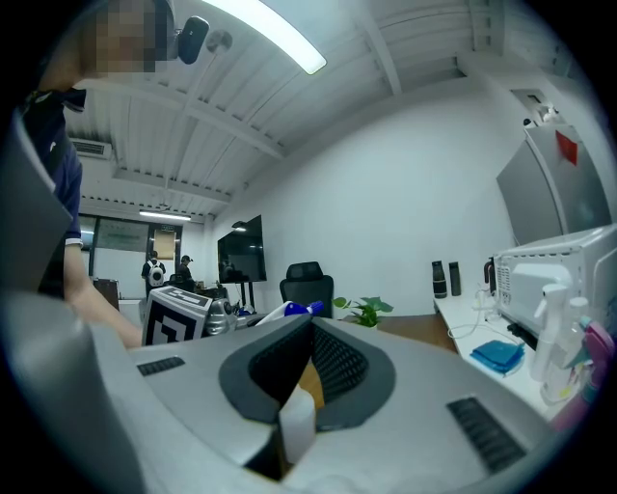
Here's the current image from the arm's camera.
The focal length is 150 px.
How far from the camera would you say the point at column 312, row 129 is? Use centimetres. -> 156.3
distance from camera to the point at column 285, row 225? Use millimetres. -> 1725
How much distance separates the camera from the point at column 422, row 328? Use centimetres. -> 49.1
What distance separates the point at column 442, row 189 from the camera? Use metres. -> 0.782
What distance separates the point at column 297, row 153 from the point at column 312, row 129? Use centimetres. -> 37.1
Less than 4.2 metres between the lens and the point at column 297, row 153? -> yep
